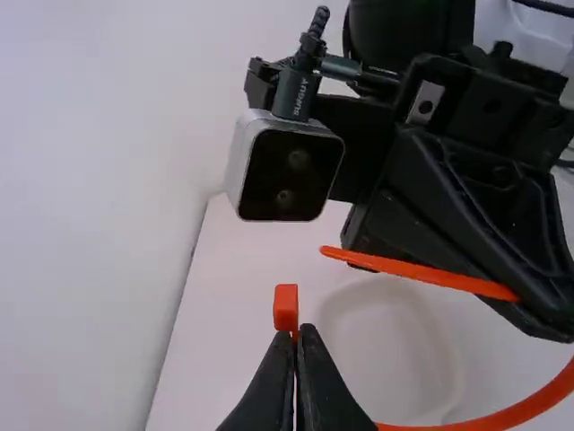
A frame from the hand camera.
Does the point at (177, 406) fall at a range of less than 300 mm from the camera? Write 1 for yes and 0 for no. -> 0
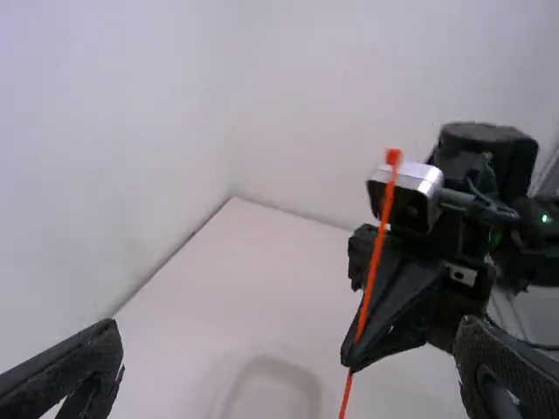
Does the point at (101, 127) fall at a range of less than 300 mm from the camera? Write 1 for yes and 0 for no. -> 0
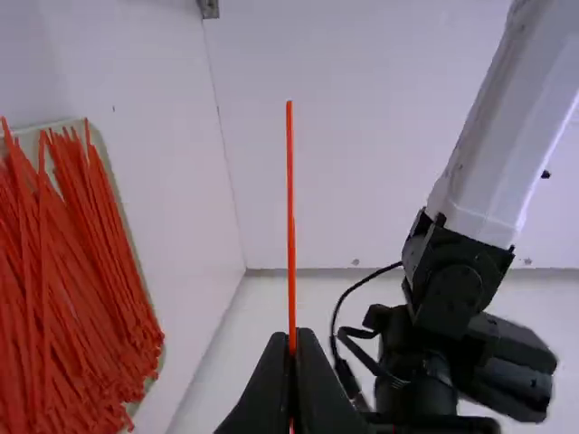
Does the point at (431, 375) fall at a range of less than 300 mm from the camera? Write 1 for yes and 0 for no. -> 1
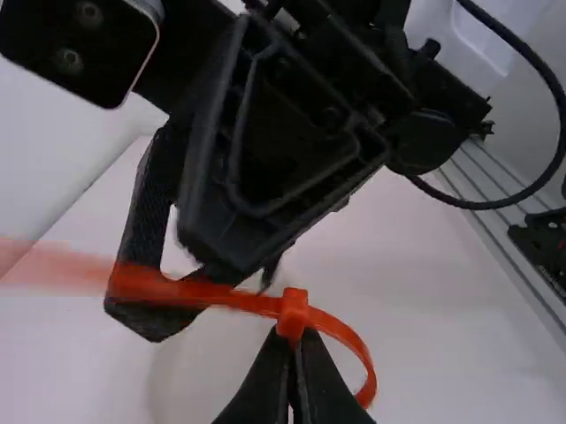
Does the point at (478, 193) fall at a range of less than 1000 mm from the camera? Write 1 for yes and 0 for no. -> 1
